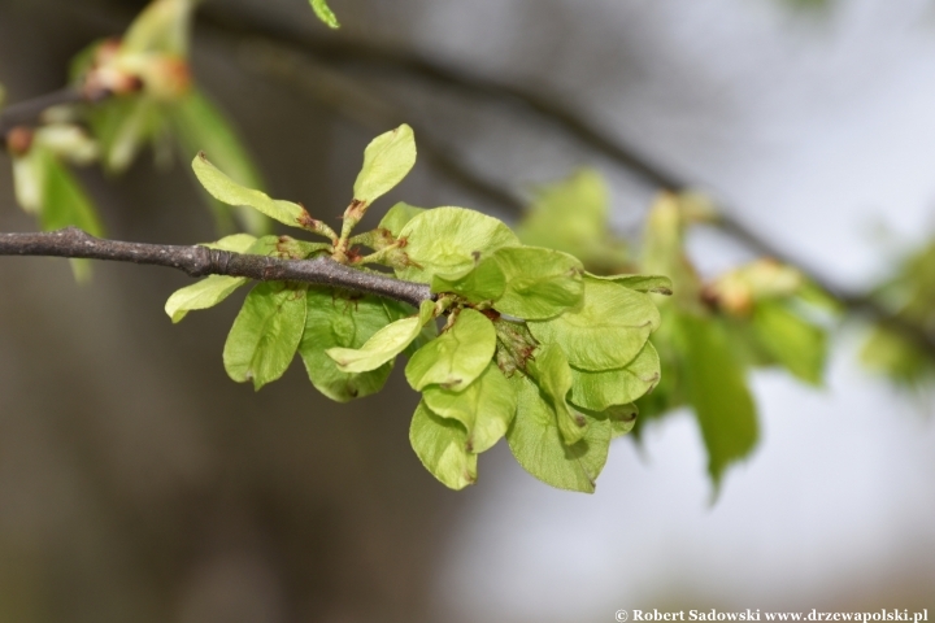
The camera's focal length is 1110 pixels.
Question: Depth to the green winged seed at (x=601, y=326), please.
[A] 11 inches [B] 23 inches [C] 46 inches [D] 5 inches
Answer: [D] 5 inches

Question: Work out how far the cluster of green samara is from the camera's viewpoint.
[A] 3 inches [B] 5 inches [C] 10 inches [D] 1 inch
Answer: [B] 5 inches

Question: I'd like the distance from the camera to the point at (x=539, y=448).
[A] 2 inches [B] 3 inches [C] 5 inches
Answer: [C] 5 inches

